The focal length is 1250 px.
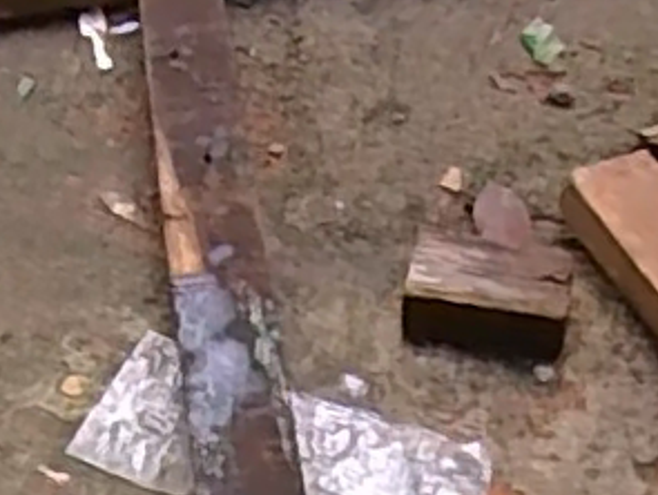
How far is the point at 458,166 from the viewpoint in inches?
33.97

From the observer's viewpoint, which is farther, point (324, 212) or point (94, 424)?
point (324, 212)

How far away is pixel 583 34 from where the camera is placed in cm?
94.6

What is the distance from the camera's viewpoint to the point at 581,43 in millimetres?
940

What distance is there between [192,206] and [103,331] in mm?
97

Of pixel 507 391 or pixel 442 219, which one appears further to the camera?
pixel 442 219

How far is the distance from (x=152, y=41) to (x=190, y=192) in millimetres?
155

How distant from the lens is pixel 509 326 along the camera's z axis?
0.77 meters

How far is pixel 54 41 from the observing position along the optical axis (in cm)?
96.7

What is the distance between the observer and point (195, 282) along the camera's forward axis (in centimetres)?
73.9

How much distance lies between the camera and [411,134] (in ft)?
2.90

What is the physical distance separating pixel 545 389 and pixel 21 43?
0.50 metres

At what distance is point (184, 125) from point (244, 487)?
0.878 feet

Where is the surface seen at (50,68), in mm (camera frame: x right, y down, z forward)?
(-213, -137, 951)

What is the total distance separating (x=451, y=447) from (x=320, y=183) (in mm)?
225

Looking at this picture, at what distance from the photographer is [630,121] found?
2.949 ft

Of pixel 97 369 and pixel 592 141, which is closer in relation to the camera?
pixel 97 369

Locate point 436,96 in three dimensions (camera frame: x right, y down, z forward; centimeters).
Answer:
(7.7, -10.8, 90.7)

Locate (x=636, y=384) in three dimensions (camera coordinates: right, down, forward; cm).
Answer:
(18.1, 8.1, 74.2)

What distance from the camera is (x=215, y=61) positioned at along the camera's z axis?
859 millimetres
